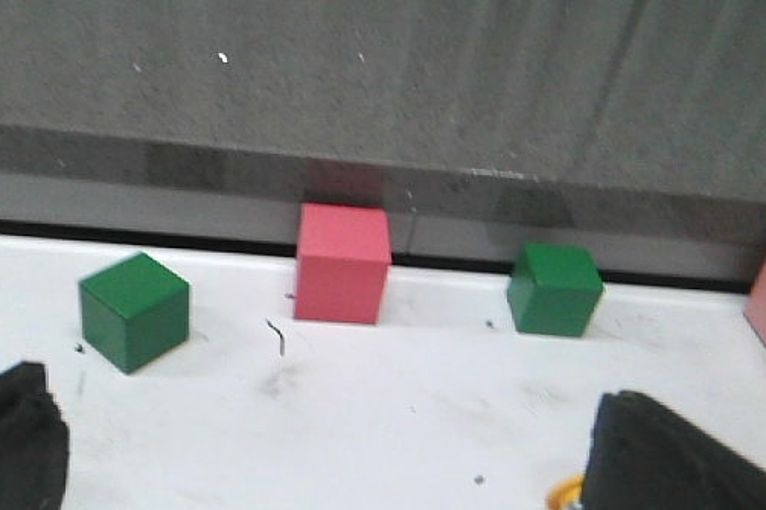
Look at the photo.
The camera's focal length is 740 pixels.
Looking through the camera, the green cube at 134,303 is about 43.8 cm away.
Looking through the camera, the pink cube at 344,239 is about 49.4 cm away.
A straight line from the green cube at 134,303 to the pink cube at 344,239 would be 14.1 cm long.
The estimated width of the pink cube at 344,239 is 5.9 cm.
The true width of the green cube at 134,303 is 7.3 cm.
